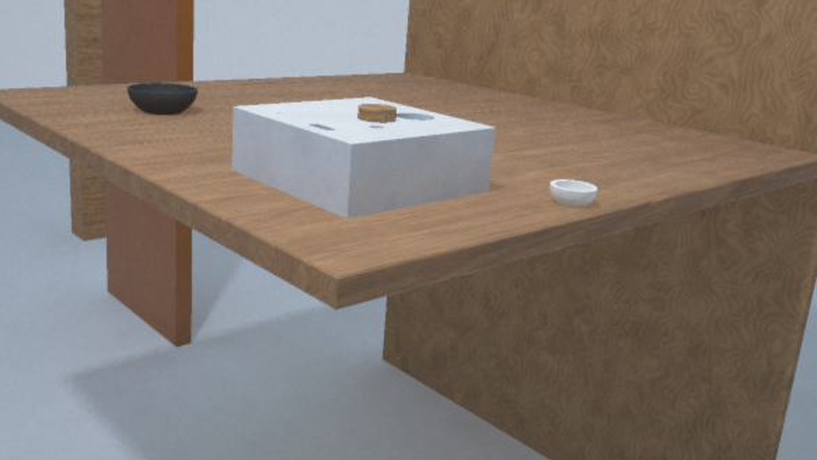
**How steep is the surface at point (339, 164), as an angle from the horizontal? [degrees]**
about 90 deg

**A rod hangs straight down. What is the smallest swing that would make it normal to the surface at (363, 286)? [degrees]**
about 90 deg

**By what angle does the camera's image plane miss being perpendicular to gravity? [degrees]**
about 72 deg

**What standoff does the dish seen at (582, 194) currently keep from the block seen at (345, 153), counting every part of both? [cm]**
about 7 cm

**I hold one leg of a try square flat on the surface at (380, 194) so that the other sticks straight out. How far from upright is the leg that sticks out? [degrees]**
about 90 deg

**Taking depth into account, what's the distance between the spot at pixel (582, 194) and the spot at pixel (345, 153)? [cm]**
about 28 cm

